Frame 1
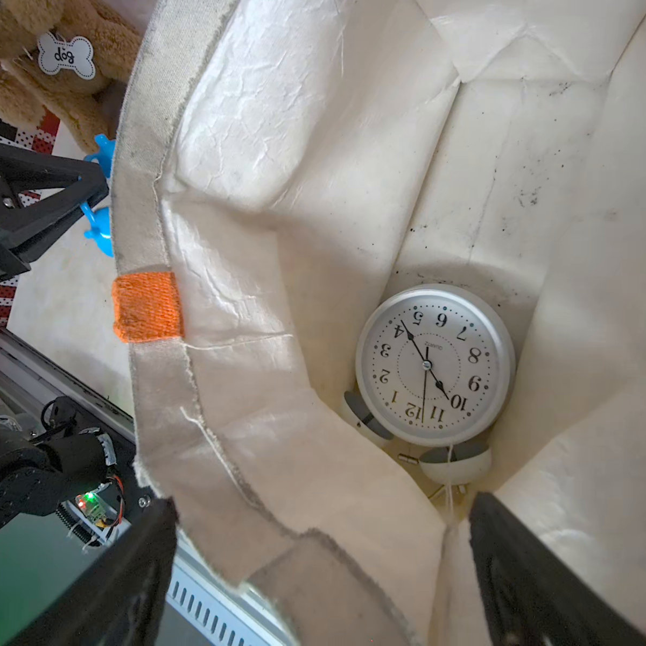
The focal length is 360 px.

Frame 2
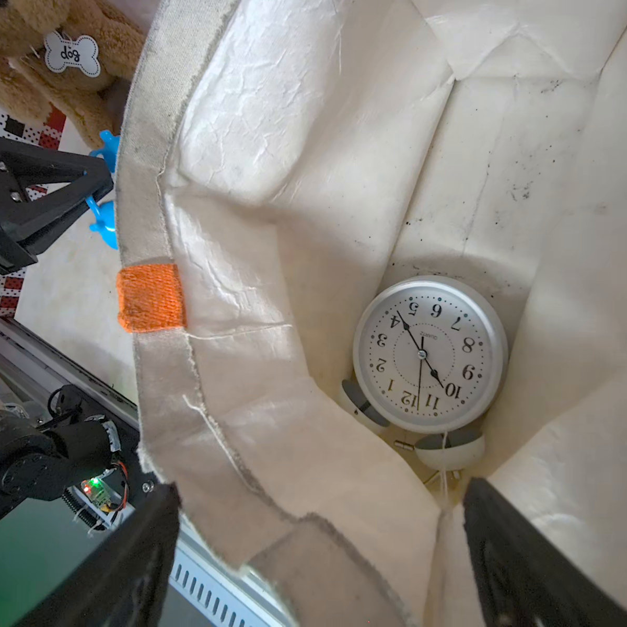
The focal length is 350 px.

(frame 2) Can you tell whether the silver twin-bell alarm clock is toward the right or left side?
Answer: right
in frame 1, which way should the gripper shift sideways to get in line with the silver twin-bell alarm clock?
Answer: right
